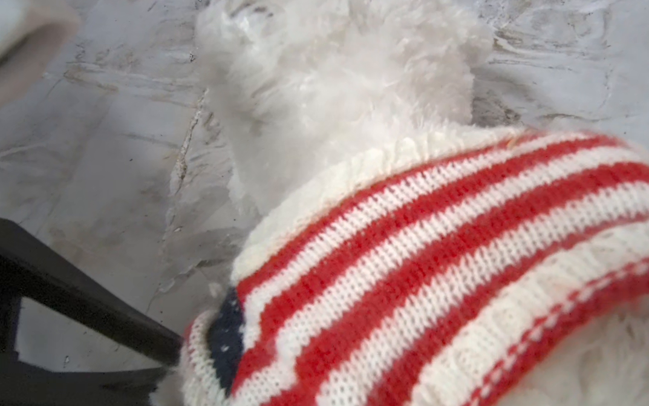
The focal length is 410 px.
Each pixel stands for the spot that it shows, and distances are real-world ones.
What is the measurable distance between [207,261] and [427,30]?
6.35 inches

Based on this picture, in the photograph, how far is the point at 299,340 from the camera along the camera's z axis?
0.098 meters

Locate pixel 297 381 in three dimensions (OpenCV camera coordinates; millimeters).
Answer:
(-6, 39, 95)

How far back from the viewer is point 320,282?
10.3cm

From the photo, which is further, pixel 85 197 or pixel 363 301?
pixel 85 197

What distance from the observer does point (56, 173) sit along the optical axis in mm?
334

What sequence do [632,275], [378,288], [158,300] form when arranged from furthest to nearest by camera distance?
1. [158,300]
2. [378,288]
3. [632,275]

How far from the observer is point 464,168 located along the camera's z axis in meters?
0.102

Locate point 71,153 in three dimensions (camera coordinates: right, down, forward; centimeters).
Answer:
(-17.6, -3.0, 34.4)

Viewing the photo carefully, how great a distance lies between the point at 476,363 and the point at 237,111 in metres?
0.120

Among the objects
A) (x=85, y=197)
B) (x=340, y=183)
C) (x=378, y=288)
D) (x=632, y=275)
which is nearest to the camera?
(x=632, y=275)

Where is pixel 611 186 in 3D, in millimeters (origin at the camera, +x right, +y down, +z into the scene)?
(64, -4, 81)

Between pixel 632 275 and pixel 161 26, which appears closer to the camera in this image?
pixel 632 275

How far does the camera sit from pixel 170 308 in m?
0.228

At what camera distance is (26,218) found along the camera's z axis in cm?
31.1

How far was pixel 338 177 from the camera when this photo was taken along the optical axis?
4.66 inches

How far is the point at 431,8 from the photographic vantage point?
15.8 cm

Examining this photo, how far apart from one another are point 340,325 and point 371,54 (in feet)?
0.299

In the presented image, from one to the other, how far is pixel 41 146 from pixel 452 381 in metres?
0.374

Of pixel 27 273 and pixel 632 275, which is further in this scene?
pixel 27 273

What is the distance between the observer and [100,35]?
1.500ft

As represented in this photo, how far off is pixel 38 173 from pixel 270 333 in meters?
0.300

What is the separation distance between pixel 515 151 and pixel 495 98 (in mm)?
169
